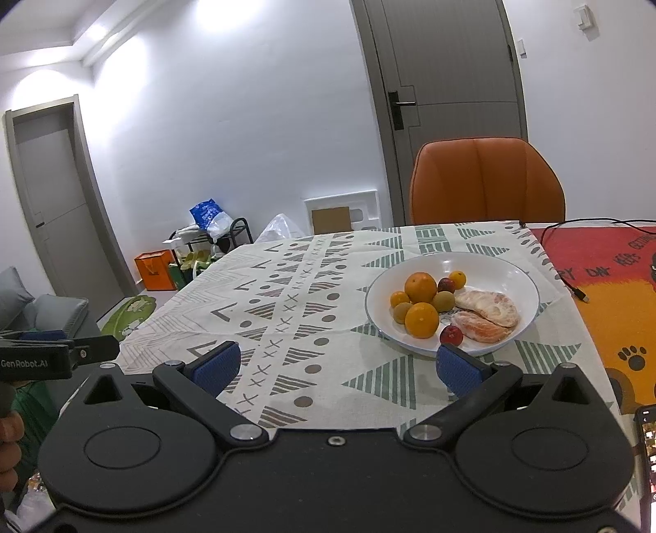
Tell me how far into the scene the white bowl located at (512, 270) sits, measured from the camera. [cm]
35.0
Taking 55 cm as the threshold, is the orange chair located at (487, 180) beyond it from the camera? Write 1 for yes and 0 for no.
1
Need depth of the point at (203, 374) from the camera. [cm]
9.7
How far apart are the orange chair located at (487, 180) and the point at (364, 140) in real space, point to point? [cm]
105.9
